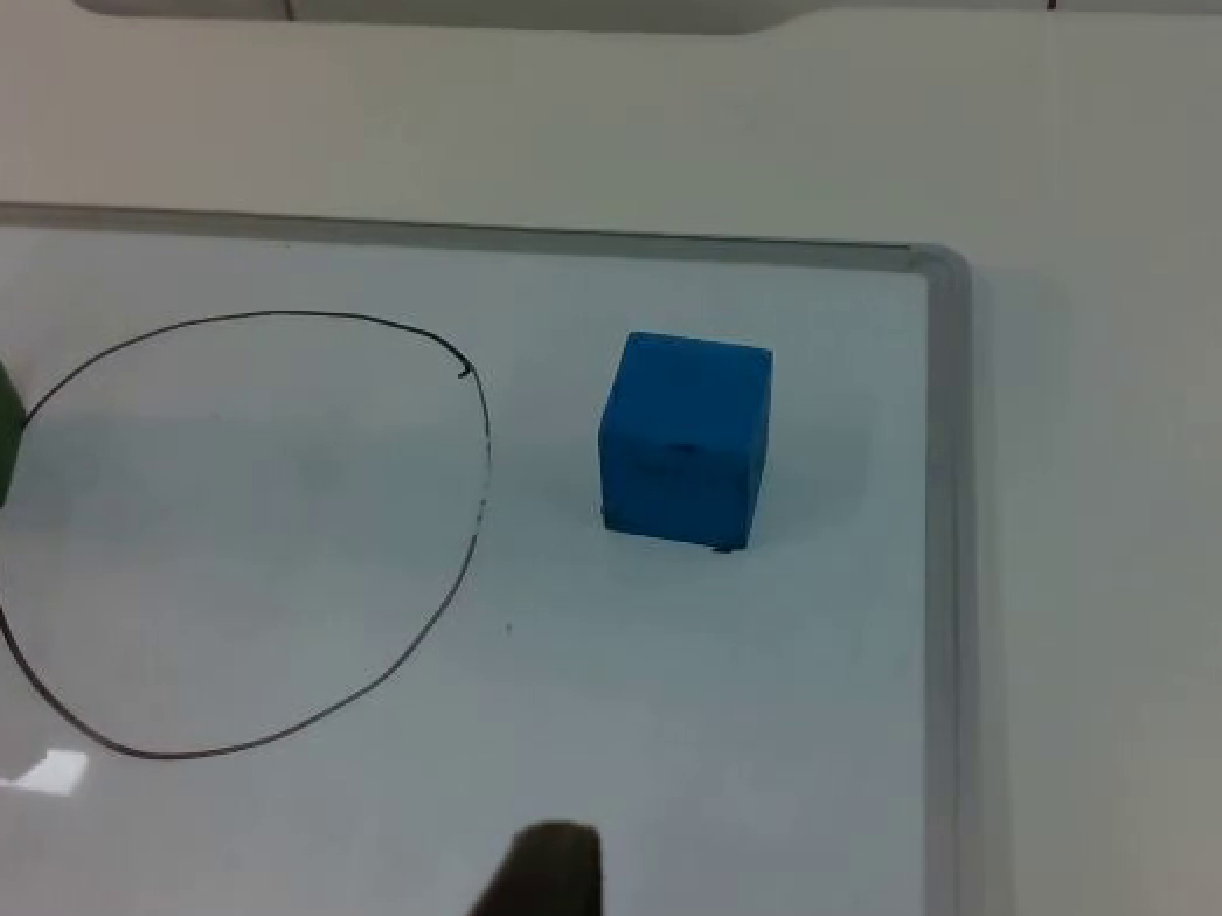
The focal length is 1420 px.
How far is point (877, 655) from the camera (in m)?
0.45
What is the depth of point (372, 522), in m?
0.49
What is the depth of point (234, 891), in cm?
40.3
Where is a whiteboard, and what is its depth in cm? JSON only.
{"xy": [246, 508], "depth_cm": 50.0}
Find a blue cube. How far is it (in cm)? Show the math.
Pixel: (692, 403)
Edge pixels: (667, 538), (699, 342)
Size in pixels = √((699 − 667)² + (538 − 342)²) = 199 px
True size ≈ 6.6 cm
Distance from the camera = focal length × true size ÷ size in pixels = 1420 × 6.6 ÷ 199 = 47.1 cm
